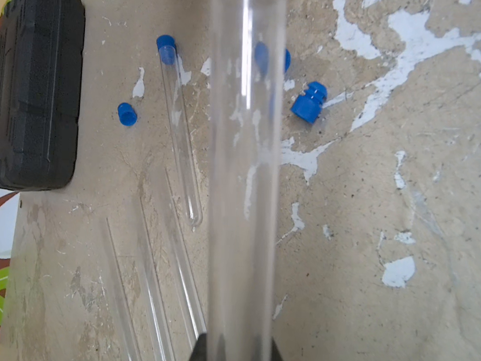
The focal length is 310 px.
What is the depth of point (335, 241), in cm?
17.0
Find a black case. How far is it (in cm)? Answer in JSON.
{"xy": [31, 142], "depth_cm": 34.6}
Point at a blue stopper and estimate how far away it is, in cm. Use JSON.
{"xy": [306, 106], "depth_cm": 17.6}
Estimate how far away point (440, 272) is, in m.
0.14
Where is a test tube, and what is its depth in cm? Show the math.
Location: (179, 131)
Edge pixels: (165, 35), (194, 226)
Apparent size = √((194 - 165)² + (226 - 35)²) = 193 px
True size ≈ 15.9 cm
Distance = focal length · true size / apparent size = 310 · 15.9 / 193 = 25.5 cm
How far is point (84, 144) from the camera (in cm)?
38.0
